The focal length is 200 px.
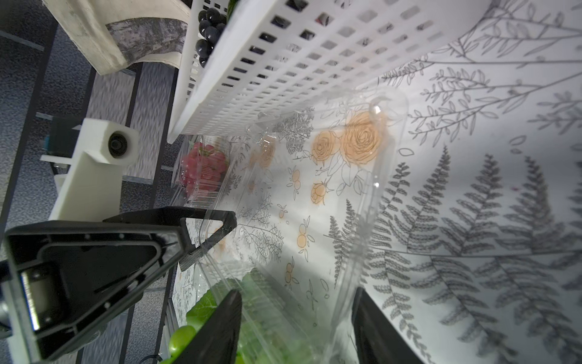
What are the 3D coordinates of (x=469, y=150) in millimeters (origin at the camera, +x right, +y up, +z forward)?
(87, 15, 100)

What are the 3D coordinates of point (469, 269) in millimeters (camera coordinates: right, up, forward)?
(81, -37, 93)

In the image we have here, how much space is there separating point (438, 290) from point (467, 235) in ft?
0.095

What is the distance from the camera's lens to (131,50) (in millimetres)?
390

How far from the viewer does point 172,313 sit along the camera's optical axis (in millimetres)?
594

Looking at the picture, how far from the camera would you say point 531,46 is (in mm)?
88

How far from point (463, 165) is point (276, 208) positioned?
16.9 cm

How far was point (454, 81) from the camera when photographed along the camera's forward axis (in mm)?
110

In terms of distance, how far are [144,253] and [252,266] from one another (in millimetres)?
153

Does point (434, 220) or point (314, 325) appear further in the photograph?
point (314, 325)

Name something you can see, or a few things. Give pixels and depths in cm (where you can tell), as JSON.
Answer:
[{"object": "empty clear container", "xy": [383, 177]}, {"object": "empty clamshell", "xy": [346, 177], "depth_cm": 15.8}]

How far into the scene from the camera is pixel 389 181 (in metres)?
0.130

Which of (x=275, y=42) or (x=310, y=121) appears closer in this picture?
(x=275, y=42)

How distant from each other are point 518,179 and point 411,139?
1.96 inches

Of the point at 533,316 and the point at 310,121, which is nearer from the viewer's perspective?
the point at 533,316

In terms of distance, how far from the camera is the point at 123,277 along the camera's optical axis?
11.1 cm

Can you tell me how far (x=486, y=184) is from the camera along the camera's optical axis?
9.3 centimetres

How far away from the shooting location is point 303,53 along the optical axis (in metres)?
0.105
